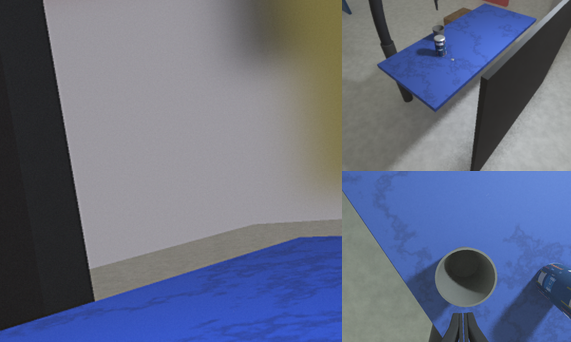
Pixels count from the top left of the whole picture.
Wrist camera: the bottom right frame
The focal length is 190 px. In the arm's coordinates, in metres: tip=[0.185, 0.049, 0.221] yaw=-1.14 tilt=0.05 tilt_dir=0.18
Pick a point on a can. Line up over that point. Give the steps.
Can: pixel (566, 292)
Spot straight below the gripper: (459, 258)
Gap right in the picture: about 0.144 m
Gap up in the picture: about -0.032 m
Picture right, in the arm's axes = (cos(yaw), sin(yaw)) = (cos(-1.14), sin(-1.14)) = (0.418, -0.909)
Picture up, in the arm's axes = (-sin(yaw), cos(yaw)) = (0.909, 0.418)
Move = gap right * picture right + gap up * picture up = 0.144 * (0.418, -0.909) + (-0.032) * (0.909, 0.418) = (0.031, -0.144) m
Target = tip + move = (0.185, 0.049) + (0.031, -0.144) = (0.216, -0.095) m
Distance to move = sqrt(0.031^2 + (-0.144)^2) = 0.147 m
Lined up before moving (within 0.02 m)? 0.147 >= 0.02, so no
